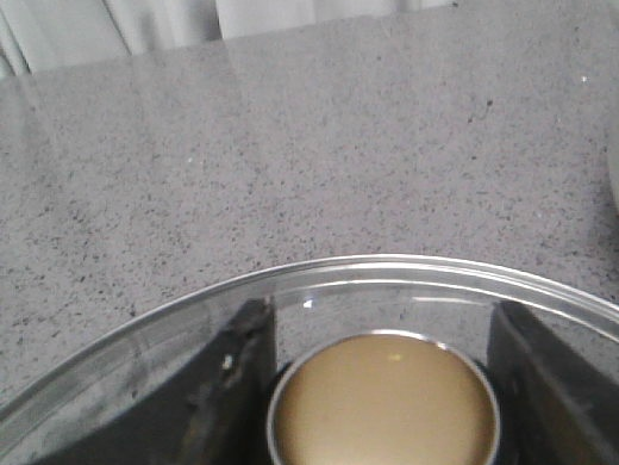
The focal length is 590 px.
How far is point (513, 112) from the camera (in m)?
0.36
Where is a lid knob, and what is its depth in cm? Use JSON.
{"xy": [383, 419], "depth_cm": 8.5}
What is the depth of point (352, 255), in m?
0.26
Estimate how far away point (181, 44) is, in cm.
50.5
